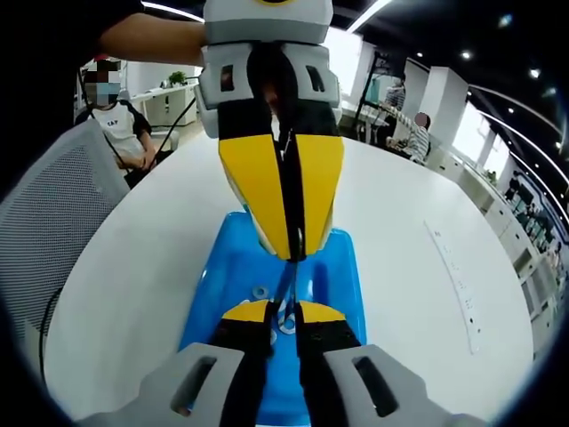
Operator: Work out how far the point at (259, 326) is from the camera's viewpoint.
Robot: 0.075 m
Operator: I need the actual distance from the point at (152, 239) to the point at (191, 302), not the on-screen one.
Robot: 0.100 m
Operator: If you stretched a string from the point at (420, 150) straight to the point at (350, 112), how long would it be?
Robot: 0.855 m
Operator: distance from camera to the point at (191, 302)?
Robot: 0.150 m
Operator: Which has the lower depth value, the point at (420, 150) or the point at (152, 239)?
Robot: The point at (152, 239)
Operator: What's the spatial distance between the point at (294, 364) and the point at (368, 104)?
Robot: 1.902 m
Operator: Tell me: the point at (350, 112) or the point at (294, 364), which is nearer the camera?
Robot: The point at (294, 364)
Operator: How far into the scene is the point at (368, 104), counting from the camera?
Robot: 1.404 m
